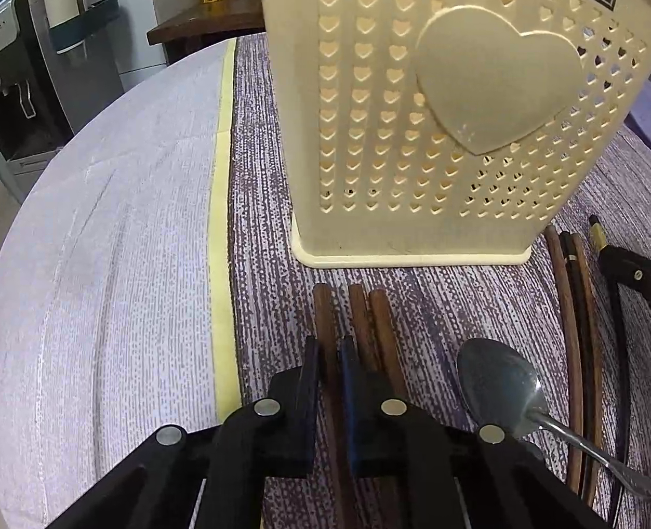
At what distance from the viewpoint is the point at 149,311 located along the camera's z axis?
13.9cm

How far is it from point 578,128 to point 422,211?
0.075m

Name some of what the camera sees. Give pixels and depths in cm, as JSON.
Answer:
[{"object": "cream holder", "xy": [457, 134], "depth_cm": 9.1}, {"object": "spoon", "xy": [499, 390], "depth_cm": 11.4}]

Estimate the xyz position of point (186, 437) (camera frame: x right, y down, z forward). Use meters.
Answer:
(-0.032, 0.040, 0.061)

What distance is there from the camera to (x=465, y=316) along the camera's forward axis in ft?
0.460

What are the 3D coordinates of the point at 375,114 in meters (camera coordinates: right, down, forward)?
(0.015, -0.045, 0.087)

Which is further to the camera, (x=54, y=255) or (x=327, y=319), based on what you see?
(x=54, y=255)

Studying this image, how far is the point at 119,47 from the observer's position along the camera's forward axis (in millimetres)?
574

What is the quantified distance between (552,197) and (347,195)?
93mm

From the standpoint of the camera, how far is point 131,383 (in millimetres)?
119

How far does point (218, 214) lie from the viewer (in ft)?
0.567

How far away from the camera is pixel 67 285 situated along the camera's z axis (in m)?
0.146

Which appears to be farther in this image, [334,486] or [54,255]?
[54,255]

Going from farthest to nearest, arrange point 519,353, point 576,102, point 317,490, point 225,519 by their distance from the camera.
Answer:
point 519,353, point 317,490, point 576,102, point 225,519

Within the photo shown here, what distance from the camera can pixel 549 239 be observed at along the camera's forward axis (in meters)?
0.163

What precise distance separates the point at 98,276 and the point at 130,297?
0.100 feet

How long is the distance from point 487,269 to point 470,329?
1.49 inches

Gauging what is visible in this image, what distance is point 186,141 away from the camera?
0.703ft
